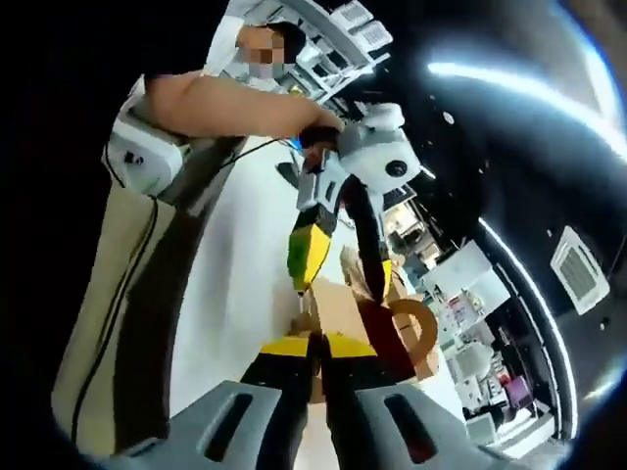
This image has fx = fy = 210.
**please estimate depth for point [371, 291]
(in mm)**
216 millimetres

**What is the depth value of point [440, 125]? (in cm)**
274.4 centimetres

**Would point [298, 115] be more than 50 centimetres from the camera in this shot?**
No

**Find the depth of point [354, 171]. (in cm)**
19.9 centimetres

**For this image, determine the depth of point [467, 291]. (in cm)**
316.9 centimetres

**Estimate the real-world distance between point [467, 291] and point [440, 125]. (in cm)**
313.4 centimetres

